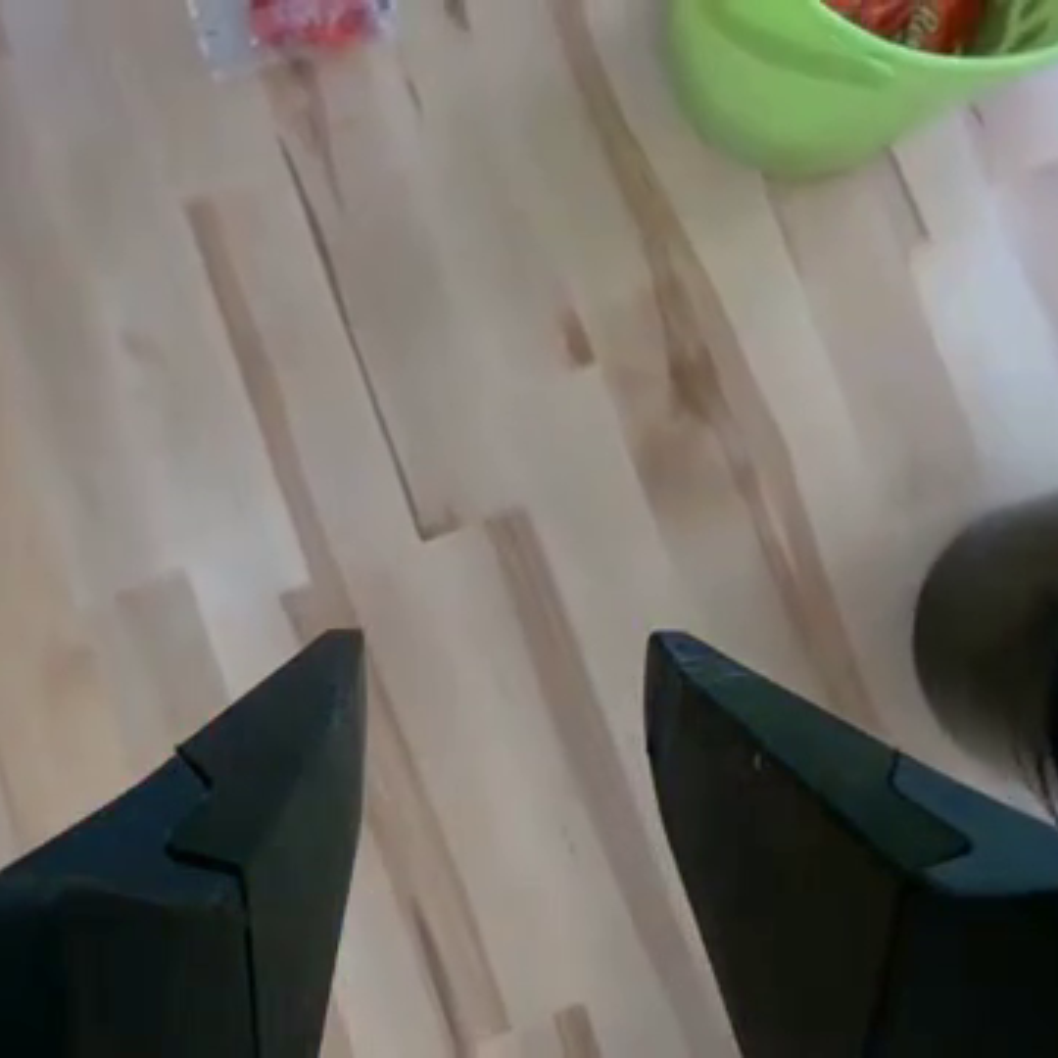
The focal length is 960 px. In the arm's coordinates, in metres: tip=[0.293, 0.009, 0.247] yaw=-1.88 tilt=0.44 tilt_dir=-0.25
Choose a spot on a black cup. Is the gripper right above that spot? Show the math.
Black cup: pixel (1003, 639)
Going straight down, the gripper lands at: (488, 631)
Offset right in the image: about 0.161 m
Offset up in the image: about -0.001 m
Image right, in the arm's axes = (cos(yaw), sin(yaw)) = (cos(-1.88), sin(-1.88)) = (-0.304, -0.953)
Image up, in the arm's axes = (-sin(yaw), cos(yaw)) = (0.953, -0.304)
Move = offset right * image right + offset up * image up = 0.161 * (-0.304, -0.953) + (-0.001) * (0.953, -0.304) = (-0.050, -0.153) m
New position = tip + move = (0.293, 0.009) + (-0.050, -0.153) = (0.243, -0.144) m
Length of the move = sqrt((-0.050)^2 + (-0.153)^2) = 0.161 m
Lined up (within 0.02 m)? 0.161 >= 0.02, so no
